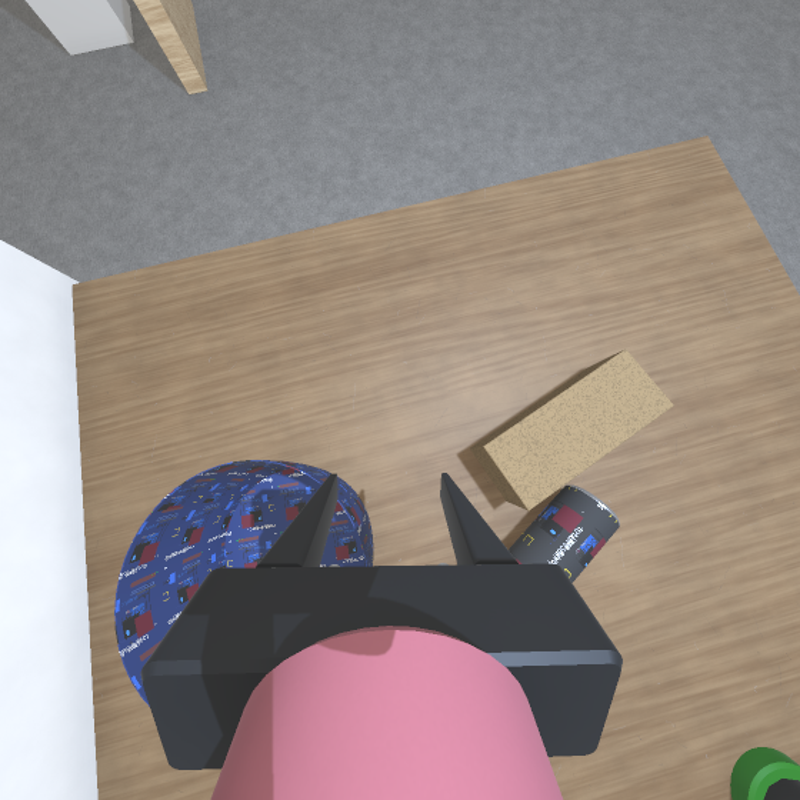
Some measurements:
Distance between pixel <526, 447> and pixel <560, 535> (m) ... 0.10m
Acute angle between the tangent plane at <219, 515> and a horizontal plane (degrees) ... 83 degrees
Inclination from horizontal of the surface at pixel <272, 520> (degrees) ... 0 degrees
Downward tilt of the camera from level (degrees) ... 79 degrees
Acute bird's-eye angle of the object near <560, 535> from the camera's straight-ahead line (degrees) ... 49 degrees
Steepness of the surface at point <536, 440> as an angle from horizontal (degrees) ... 0 degrees
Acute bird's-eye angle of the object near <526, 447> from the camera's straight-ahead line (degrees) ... 60 degrees
